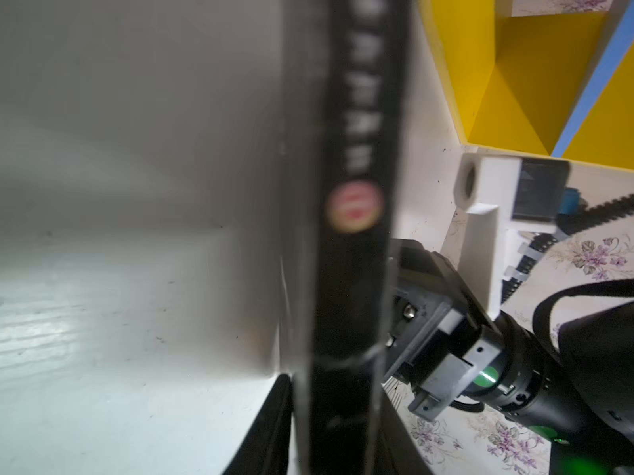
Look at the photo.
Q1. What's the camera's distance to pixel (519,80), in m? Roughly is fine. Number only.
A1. 0.41

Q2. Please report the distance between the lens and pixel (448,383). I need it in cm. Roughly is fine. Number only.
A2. 14

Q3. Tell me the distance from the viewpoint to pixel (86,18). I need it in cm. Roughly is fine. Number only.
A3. 8

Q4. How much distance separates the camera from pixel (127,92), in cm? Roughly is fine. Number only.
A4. 9

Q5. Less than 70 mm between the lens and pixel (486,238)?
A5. no

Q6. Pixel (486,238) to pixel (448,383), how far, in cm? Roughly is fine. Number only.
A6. 8

